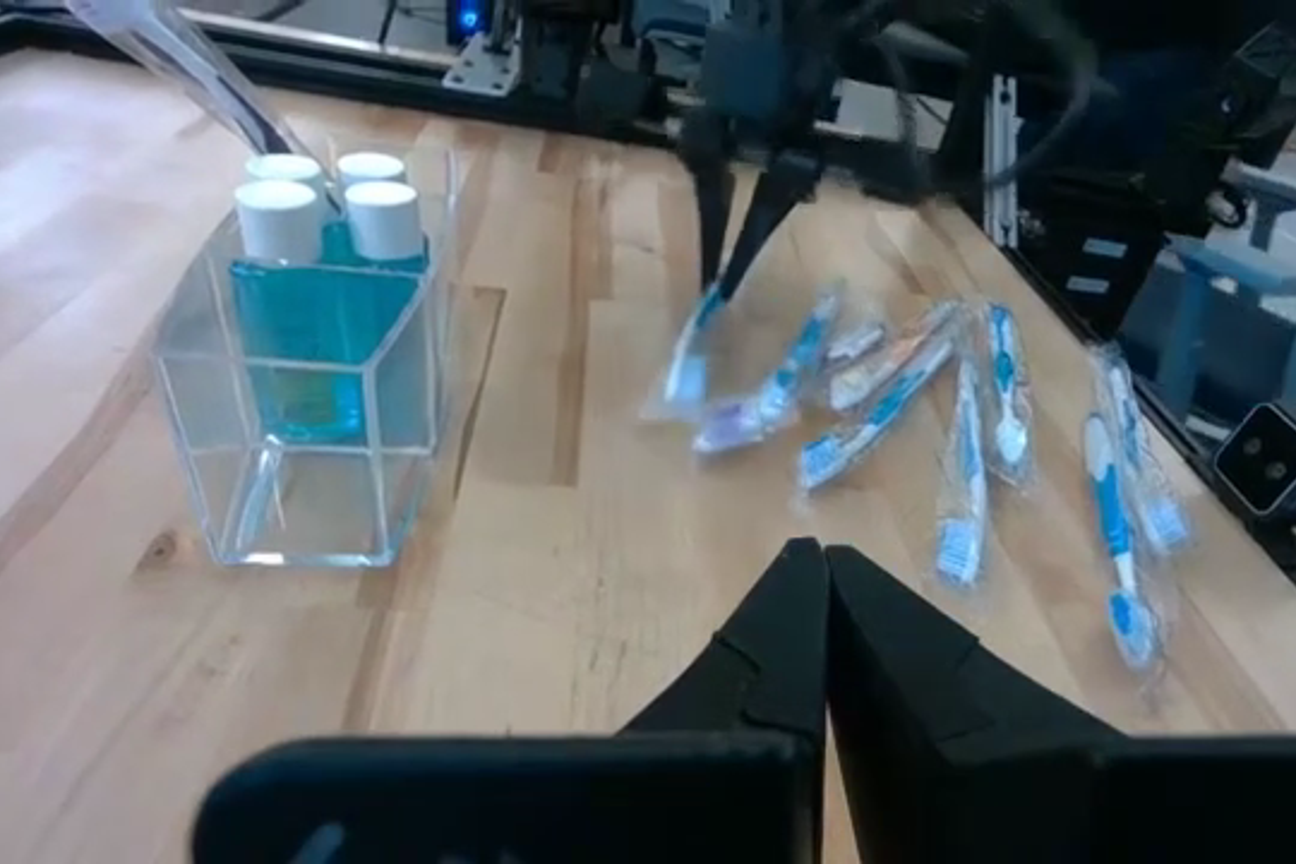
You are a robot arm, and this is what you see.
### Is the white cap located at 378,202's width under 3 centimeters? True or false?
true

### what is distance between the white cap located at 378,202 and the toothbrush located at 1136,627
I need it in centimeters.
roughly 27.2 centimeters

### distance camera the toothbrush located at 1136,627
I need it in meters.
roughly 0.264 meters

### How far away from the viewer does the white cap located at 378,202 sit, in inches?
roughly 8.3 inches

